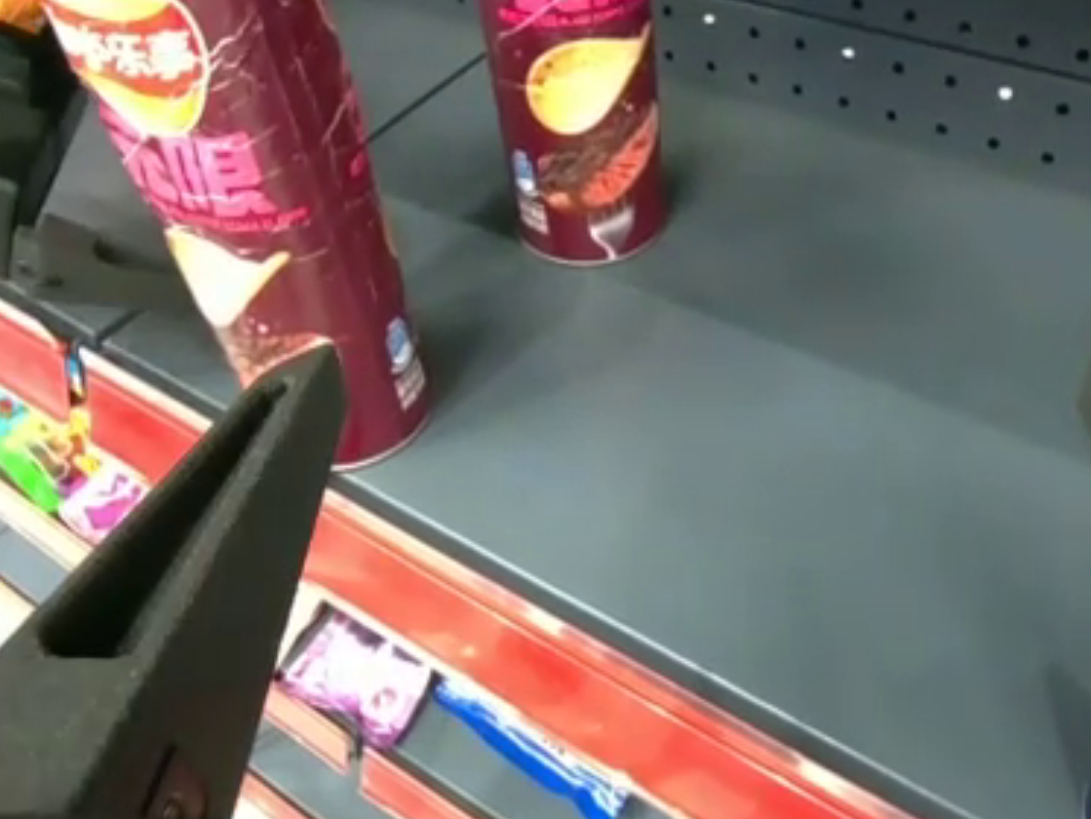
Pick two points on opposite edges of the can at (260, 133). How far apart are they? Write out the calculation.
Physical size ≈ 6.5 cm
Edges: (144, 193), (352, 86)
Apparent size = √((352 − 144)² + (193 − 86)²) = 234 px
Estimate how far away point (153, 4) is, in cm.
22.0
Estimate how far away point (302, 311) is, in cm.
29.2
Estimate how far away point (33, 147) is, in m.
0.345
